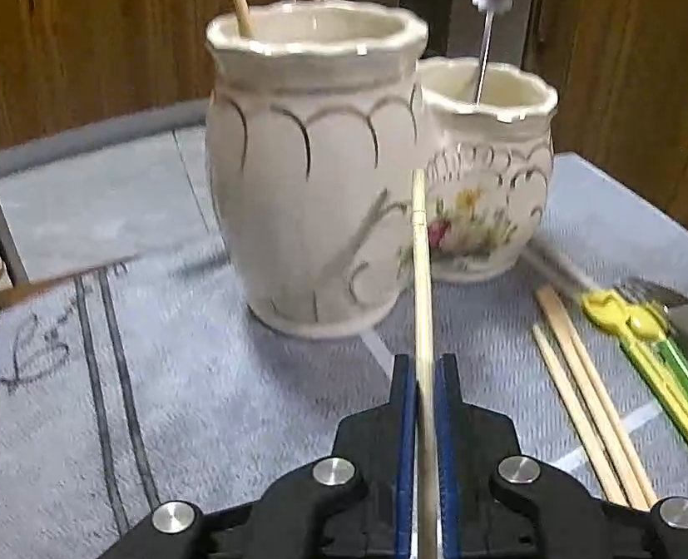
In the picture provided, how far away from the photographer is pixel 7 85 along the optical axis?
1.23 m

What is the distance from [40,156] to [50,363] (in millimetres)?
1540

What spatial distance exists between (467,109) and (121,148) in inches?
61.44

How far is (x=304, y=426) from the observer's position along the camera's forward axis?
198 millimetres

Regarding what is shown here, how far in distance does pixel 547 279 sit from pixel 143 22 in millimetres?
1490

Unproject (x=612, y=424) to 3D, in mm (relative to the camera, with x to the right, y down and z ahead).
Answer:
(111, 64, 189)

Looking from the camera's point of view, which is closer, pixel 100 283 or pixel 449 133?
pixel 449 133

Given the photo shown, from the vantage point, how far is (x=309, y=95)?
0.522 ft

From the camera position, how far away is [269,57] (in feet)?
0.49

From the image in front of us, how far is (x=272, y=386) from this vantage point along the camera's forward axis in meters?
0.21

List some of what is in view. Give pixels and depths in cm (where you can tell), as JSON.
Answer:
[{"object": "silver utensil", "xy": [487, 32]}, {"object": "cream double-pot holder", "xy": [311, 170], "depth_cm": 17.0}, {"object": "grey striped cloth", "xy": [161, 394], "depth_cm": 20.6}, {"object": "wooden chopstick", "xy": [423, 278], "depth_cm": 14.9}]

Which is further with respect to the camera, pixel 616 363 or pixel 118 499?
pixel 616 363

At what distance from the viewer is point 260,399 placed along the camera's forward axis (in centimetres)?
20.7

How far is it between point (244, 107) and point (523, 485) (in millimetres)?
145

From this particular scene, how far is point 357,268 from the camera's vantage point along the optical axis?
19.8cm

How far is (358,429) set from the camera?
0.10 m

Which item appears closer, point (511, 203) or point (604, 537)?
point (604, 537)

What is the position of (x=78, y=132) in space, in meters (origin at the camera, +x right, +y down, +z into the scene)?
(-0.865, -0.446, 1.436)
